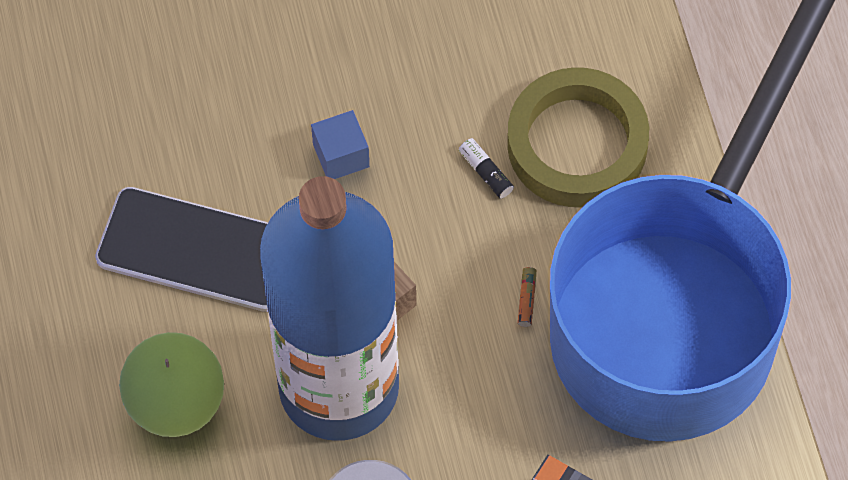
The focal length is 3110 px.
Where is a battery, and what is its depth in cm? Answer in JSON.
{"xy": [486, 168], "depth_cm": 231.9}
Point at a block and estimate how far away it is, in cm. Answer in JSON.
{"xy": [340, 145], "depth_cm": 230.7}
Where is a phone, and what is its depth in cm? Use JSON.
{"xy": [185, 247], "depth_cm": 230.0}
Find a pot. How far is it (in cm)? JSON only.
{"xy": [678, 283], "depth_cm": 228.9}
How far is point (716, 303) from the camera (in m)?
2.281
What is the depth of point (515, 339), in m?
2.275
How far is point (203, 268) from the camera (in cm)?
229.3
